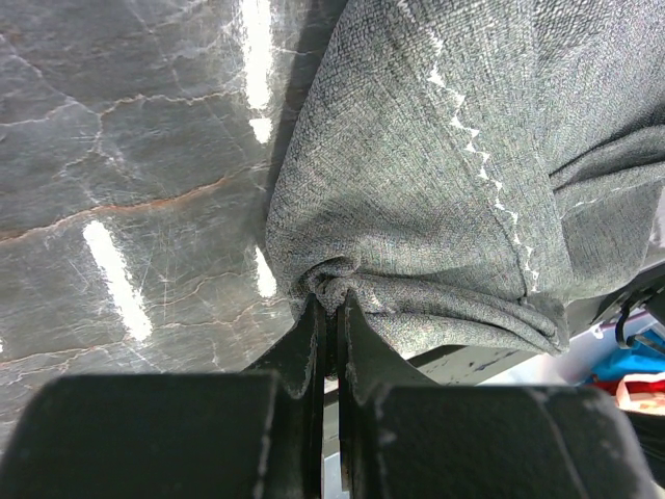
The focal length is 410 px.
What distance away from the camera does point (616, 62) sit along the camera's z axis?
15.0 centimetres

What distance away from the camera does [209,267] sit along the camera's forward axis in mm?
136

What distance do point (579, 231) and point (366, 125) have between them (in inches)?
6.18

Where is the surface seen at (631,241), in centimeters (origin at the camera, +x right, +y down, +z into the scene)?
(16.4, -0.5, 22.6)

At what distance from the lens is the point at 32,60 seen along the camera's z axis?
0.076 metres

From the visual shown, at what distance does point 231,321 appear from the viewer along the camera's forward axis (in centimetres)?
16.3

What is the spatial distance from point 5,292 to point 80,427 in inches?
4.10

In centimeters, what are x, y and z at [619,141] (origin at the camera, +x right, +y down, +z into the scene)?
(12.8, -5.0, 18.4)

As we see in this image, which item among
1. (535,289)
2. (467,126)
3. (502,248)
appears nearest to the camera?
(467,126)

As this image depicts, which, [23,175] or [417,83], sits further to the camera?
[417,83]

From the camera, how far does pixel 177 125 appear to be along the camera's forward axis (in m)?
0.097

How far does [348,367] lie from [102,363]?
0.362 feet

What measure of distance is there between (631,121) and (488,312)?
4.22 inches

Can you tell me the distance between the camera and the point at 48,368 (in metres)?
0.136

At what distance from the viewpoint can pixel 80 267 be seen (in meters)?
0.113

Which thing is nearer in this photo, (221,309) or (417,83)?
(417,83)

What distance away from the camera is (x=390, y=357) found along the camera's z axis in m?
0.088
